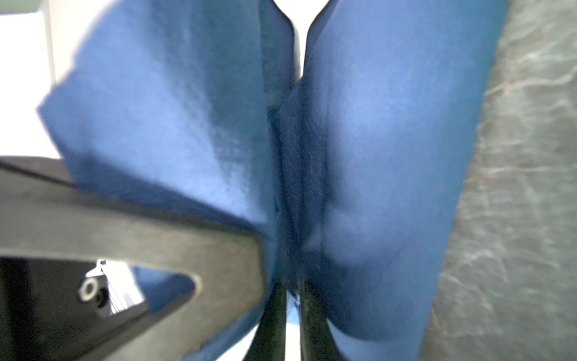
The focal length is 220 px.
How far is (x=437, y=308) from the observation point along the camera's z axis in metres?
0.072

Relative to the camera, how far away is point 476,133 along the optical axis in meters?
0.059

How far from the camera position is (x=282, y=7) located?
0.288ft

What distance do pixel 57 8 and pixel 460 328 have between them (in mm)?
276

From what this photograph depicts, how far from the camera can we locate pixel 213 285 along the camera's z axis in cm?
5.1

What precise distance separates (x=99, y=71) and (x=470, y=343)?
0.377 feet

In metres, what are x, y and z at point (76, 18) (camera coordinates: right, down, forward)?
(-0.156, -0.112, 0.161)

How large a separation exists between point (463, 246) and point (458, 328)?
0.081 feet

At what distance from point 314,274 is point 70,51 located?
230 mm

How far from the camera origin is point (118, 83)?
0.142ft

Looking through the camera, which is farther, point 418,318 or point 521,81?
point 418,318

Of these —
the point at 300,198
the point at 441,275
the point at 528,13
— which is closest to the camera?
the point at 528,13

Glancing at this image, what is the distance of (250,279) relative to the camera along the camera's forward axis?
54 mm

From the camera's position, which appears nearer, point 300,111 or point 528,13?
point 528,13

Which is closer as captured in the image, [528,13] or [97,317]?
[528,13]

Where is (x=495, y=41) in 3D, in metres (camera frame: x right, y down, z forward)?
(0.052, -0.033, 0.053)

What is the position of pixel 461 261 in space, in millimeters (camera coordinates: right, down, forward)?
(51, 22, 66)

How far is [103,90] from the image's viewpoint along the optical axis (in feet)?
0.143

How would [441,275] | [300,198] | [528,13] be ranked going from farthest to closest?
1. [300,198]
2. [441,275]
3. [528,13]

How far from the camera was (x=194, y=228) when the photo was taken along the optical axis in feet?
0.164

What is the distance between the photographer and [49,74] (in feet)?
0.540

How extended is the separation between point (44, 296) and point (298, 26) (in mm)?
113

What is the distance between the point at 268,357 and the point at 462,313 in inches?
2.31
